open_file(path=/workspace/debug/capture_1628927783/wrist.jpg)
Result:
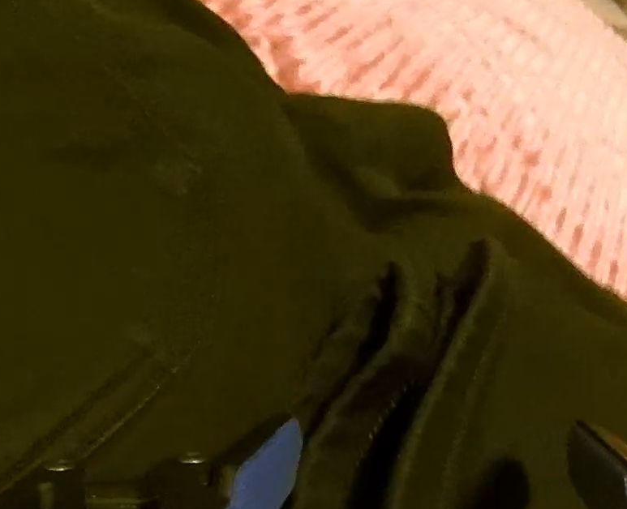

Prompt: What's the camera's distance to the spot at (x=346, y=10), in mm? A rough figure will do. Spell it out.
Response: Three hundred forty-two millimetres.

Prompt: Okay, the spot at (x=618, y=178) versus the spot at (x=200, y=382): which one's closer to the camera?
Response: The spot at (x=200, y=382).

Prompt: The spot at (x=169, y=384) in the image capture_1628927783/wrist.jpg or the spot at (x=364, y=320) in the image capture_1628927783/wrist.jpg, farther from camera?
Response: The spot at (x=364, y=320) in the image capture_1628927783/wrist.jpg.

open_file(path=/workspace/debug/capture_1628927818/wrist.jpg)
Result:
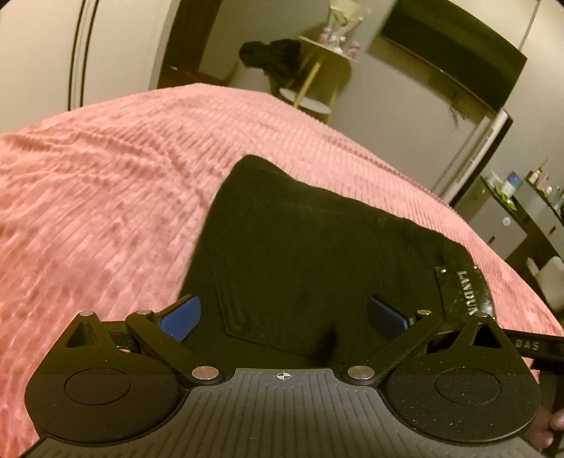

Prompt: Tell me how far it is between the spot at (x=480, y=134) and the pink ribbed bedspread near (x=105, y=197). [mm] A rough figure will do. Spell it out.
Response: Two thousand sixty-nine millimetres.

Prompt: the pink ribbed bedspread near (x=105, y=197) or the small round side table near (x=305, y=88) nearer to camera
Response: The pink ribbed bedspread.

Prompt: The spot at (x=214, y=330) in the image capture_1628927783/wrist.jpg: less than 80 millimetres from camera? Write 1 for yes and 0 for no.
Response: 0

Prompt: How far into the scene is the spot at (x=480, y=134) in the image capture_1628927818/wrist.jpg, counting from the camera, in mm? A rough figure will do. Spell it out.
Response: One thousand three hundred eighty-seven millimetres.

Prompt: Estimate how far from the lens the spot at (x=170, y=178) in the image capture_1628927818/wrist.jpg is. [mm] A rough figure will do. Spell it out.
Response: Two hundred ninety-six millimetres.

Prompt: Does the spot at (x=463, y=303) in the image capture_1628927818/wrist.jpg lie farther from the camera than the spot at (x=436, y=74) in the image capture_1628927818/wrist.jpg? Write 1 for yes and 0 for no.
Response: 0

